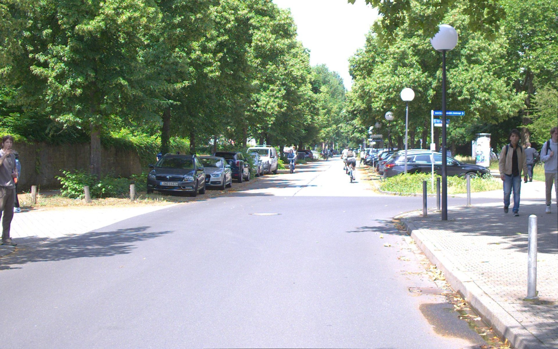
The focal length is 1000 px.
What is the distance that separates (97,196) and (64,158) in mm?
11576

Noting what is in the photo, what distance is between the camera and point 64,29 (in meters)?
31.1

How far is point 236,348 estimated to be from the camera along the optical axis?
26.2 ft

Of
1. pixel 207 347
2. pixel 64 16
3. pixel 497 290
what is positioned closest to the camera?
pixel 207 347

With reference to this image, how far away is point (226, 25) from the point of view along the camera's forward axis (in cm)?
3963

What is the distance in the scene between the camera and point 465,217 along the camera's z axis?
2137cm

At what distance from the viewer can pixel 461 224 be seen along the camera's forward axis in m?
19.3

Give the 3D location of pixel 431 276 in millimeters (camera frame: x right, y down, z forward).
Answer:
(1958, 1326, 12604)

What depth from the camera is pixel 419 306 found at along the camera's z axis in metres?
10.2

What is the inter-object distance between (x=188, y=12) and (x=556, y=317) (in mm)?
24396

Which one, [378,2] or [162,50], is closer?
[378,2]

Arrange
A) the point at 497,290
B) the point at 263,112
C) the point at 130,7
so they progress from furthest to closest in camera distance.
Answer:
the point at 263,112, the point at 130,7, the point at 497,290

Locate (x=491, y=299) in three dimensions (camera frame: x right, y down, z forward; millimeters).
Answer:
(2091, 1252, 9737)

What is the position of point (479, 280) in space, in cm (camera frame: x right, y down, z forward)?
(225, 121, 1107)

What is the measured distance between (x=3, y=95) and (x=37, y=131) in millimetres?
1771

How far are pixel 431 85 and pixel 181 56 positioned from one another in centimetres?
1467

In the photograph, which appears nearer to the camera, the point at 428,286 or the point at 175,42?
the point at 428,286

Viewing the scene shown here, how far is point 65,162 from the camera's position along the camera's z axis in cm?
3989

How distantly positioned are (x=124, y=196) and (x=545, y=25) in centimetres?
4481

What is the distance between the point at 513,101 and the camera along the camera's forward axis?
46.7 metres

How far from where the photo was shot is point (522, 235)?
54.4 feet

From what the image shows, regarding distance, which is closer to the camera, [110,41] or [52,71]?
[52,71]

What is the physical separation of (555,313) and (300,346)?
8.00ft
